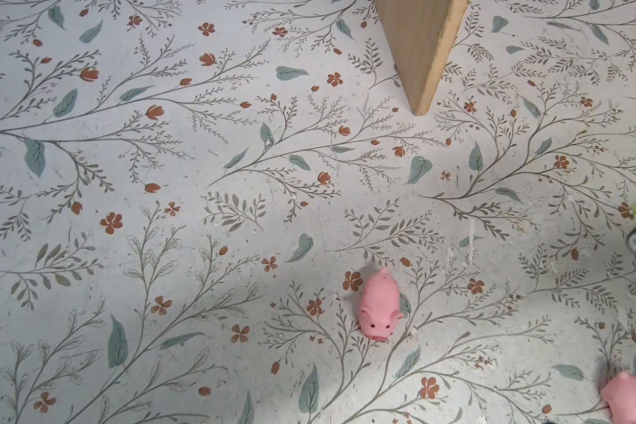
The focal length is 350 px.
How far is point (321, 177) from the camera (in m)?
0.311
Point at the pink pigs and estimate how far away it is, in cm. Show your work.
Pixel: (379, 304)
Edges: (358, 307), (400, 302)
Size in the image = √((400 - 358)² + (307 - 302)²) = 42 px
True size ≈ 3.2 cm
Distance from the camera = focal length × true size / size in the image = 350 × 3.2 / 42 = 26.7 cm
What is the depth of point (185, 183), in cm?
29.5
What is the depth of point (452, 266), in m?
0.296
